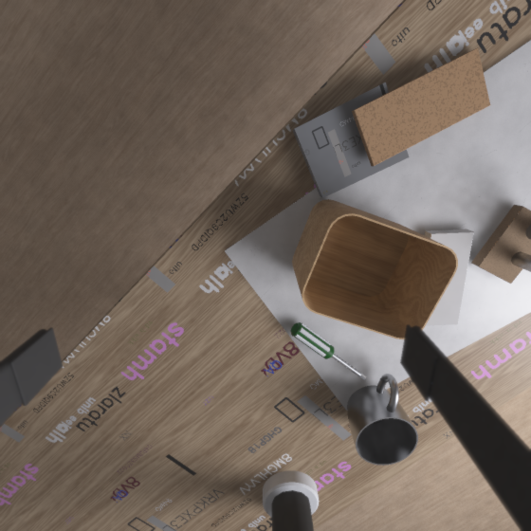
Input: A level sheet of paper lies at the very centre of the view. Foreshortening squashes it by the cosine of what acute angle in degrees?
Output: 19
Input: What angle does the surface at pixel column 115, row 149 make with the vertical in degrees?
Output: 90
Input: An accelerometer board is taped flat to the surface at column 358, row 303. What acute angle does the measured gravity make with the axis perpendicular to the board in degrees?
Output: 90
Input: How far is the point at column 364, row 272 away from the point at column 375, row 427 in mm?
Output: 244
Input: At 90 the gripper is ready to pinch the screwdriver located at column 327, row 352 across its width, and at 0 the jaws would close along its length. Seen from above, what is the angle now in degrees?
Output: 39
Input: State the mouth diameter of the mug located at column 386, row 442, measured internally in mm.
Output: 77
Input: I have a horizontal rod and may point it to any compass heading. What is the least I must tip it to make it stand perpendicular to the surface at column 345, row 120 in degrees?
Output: 90
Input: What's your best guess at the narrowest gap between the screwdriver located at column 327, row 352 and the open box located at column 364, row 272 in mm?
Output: 58
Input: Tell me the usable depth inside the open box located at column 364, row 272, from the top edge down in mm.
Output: 100
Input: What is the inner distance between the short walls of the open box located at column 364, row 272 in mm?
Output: 125
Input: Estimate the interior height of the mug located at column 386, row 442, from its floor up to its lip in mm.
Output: 61
